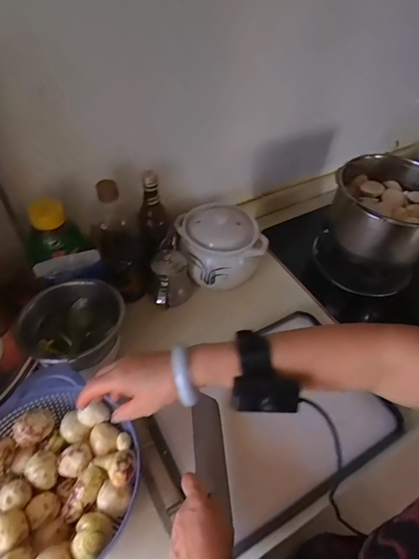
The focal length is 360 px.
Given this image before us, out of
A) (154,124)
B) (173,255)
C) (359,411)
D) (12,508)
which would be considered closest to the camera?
(12,508)

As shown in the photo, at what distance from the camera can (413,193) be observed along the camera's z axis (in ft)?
2.495

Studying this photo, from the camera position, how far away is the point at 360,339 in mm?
384

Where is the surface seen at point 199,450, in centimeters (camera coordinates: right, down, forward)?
(-1.4, 23.9, 50.6)

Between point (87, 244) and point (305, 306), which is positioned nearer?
point (87, 244)

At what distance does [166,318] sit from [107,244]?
25.4 cm

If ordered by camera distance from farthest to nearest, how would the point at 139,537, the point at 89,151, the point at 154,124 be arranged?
the point at 89,151 > the point at 154,124 > the point at 139,537

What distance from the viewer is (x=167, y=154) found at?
83.4 centimetres

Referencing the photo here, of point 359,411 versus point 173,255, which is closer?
point 359,411

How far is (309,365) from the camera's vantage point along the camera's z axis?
1.278 feet

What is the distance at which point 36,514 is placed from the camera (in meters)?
0.455

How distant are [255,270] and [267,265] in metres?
0.029

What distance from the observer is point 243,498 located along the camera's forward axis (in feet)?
1.614

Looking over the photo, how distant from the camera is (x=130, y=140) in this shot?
86.3 centimetres

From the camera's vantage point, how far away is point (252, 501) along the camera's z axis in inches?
19.29

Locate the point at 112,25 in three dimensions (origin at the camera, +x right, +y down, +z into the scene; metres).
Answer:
(-0.189, -0.494, 0.699)

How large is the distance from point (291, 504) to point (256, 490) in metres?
0.050

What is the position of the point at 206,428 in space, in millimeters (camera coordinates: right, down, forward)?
(-4, 216, 523)

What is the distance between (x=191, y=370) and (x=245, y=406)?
74 millimetres

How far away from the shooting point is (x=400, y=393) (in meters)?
0.363

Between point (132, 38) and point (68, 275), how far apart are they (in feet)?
1.535

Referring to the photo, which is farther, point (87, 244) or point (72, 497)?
point (87, 244)

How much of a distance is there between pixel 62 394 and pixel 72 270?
8.15 inches
